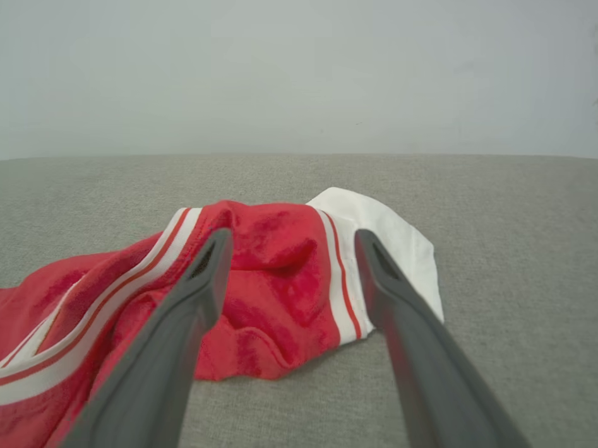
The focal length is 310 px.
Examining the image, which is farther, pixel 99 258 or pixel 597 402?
pixel 99 258

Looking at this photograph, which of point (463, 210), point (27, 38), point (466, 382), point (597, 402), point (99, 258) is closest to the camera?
point (466, 382)

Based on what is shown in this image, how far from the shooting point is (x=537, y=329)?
0.611 feet

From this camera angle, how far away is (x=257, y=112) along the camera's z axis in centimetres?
54.4

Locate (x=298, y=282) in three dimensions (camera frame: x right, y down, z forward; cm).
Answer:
(0.0, 3.8, 19.9)

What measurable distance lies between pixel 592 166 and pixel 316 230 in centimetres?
35.3

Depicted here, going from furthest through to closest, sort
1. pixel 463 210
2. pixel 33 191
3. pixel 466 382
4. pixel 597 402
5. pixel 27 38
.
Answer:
pixel 27 38
pixel 33 191
pixel 463 210
pixel 597 402
pixel 466 382

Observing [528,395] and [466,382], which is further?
[528,395]

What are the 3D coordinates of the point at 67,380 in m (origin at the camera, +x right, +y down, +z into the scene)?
(-0.120, 0.082, 0.152)

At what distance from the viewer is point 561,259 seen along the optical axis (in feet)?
0.743

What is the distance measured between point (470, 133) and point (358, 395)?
0.483 m

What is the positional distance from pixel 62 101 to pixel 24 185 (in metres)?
0.300

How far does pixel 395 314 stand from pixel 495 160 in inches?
14.37

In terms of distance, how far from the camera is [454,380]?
6.2 centimetres

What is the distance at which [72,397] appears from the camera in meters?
0.151

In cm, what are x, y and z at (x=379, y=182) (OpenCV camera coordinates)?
(8.5, -4.5, 32.9)

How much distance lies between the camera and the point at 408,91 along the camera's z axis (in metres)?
0.480

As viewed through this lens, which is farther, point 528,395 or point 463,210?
point 463,210

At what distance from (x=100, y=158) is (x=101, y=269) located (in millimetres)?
374

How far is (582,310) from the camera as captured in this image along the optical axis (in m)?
0.193

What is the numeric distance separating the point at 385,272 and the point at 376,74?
46.7cm

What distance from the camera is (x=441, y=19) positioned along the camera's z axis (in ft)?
1.362

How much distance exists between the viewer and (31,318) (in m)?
0.190
